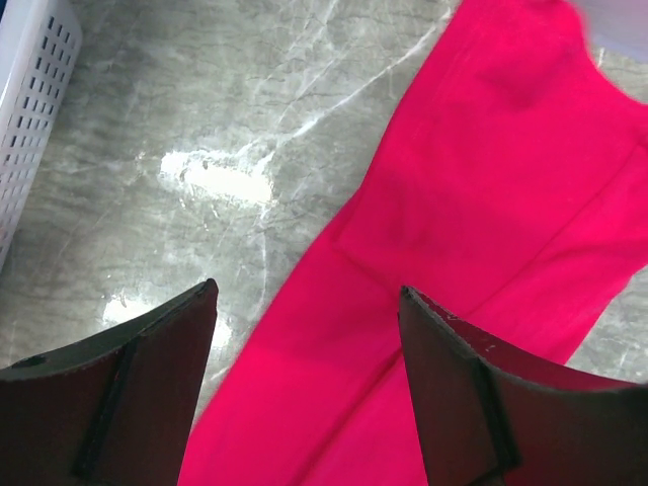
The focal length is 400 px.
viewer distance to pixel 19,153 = 223 millimeters
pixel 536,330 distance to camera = 303 millimeters
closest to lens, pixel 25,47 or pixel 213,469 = pixel 25,47
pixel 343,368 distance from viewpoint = 298 millimeters
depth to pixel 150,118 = 267 millimeters
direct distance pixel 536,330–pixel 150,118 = 322 millimeters
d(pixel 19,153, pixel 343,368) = 249 millimeters
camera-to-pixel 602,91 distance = 286 millimeters
